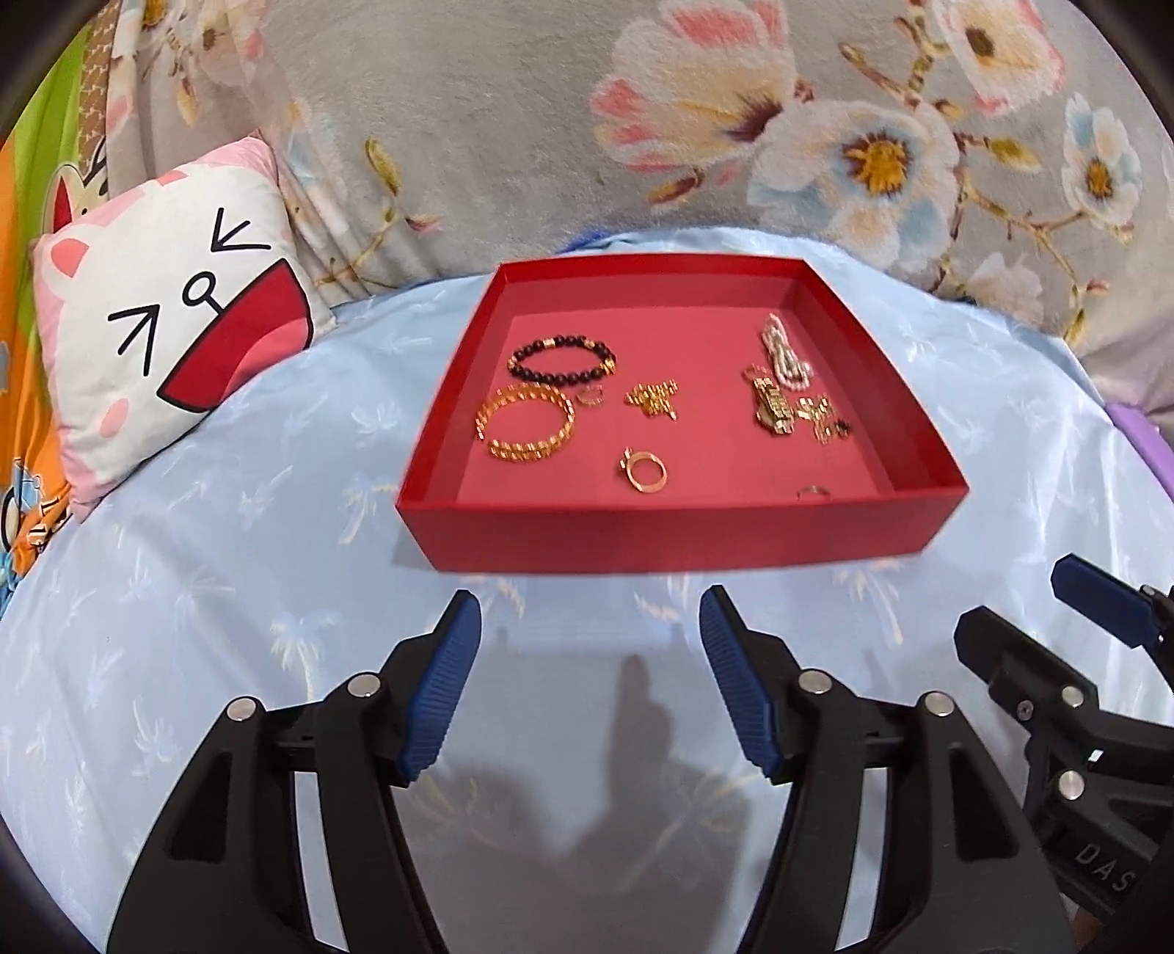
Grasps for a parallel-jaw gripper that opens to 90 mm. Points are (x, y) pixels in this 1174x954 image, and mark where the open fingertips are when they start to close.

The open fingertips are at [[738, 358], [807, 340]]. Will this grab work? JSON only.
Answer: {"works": false, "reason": "blocked"}

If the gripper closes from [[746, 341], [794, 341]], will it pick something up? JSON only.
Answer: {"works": true}

